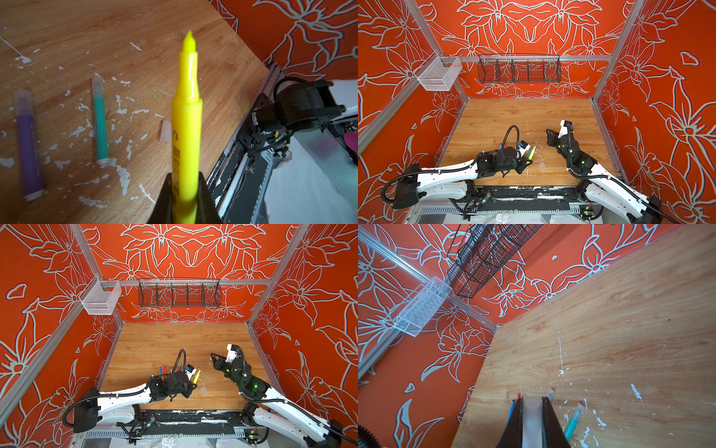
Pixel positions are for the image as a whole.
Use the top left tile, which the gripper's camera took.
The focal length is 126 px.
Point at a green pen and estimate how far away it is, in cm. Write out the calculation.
Pixel: (100, 120)
Endpoints: (97, 76), (102, 164)
Apparent size = sqrt((102 - 97)^2 + (164 - 76)^2) = 88 px
Real size ≈ 13.4 cm
Distance = focal length * real size / apparent size = 126 * 13.4 / 88 = 19.2 cm
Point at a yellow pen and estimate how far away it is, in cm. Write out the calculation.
Pixel: (187, 116)
Endpoints: (172, 127), (201, 128)
Apparent size = sqrt((201 - 172)^2 + (128 - 127)^2) = 29 px
Real size ≈ 1.4 cm
Distance = focal length * real size / apparent size = 126 * 1.4 / 29 = 6.1 cm
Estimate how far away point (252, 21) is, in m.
0.50
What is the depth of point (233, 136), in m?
0.31
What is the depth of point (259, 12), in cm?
47.3
